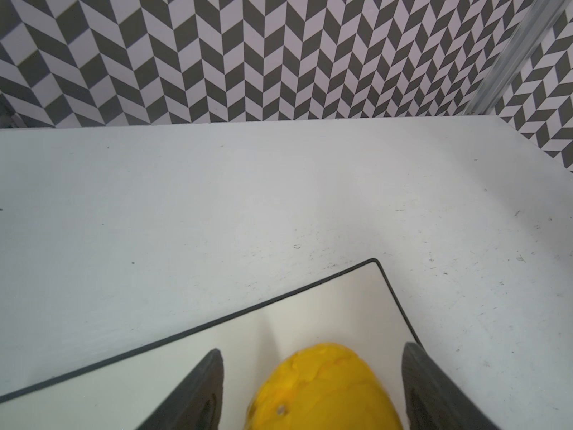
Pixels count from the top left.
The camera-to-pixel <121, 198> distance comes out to 207 millimeters.
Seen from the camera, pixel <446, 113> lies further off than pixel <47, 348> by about 349 millimeters.
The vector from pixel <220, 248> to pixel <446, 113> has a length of 533 millimeters.
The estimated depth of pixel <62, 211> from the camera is 193 millimeters.
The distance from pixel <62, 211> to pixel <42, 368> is 107 millimeters.
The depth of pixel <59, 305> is 151 millimeters.
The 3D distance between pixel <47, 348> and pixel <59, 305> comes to 23 millimeters.
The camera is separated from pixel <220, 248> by 188 millimeters.
